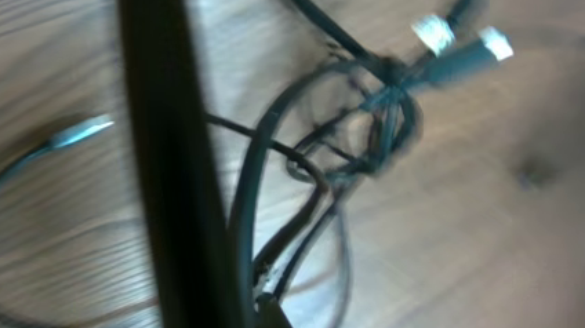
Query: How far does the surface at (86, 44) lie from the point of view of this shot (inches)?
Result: About 9.9in from the camera.
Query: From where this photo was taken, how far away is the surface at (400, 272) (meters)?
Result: Its depth is about 0.374m.
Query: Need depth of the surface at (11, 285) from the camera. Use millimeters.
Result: Maybe 267mm.
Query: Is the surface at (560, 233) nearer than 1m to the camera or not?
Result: Yes.
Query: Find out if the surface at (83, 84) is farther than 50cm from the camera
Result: No.
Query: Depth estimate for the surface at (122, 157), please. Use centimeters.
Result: Close to 27.4cm.
